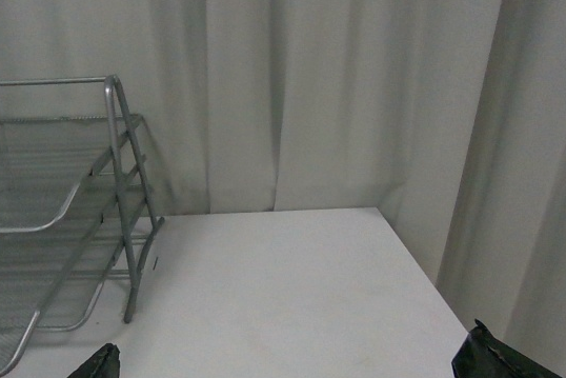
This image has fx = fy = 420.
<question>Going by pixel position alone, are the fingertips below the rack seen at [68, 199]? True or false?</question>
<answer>true</answer>
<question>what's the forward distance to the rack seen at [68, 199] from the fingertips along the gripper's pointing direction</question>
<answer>30.6 cm</answer>
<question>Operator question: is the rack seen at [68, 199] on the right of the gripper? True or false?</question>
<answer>false</answer>
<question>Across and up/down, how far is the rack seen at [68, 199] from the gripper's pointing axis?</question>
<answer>left: 17.7 cm / down: 9.3 cm</answer>
